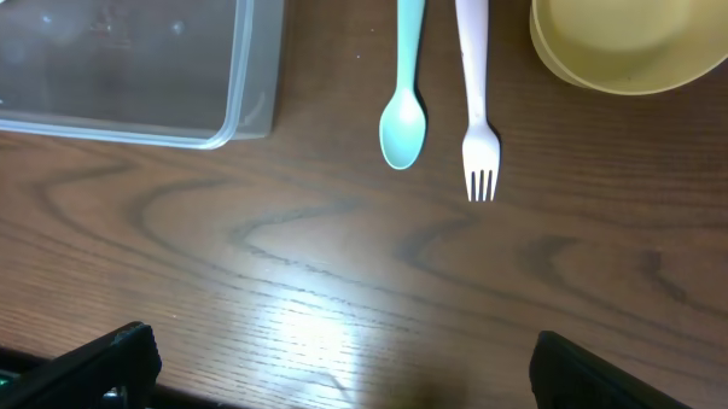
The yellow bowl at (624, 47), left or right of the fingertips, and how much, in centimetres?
right: 19.1
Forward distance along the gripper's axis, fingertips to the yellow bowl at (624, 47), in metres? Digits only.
0.214
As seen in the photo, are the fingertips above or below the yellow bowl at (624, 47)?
below
